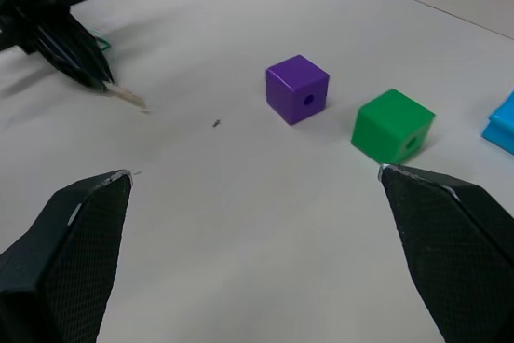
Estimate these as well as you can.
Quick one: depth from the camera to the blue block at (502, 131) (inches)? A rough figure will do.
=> Roughly 8 in.
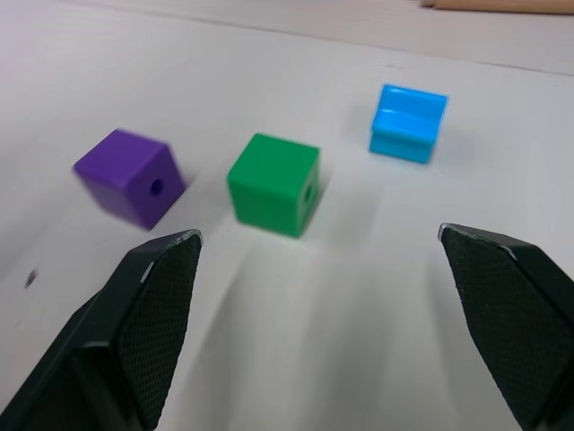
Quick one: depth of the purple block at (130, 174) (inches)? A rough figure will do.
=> Roughly 5 in.
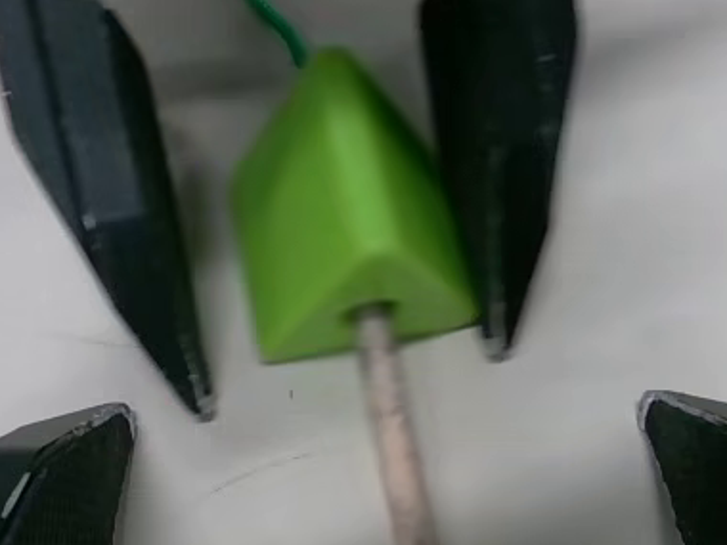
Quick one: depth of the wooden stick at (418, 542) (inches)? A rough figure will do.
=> Roughly 4 in.
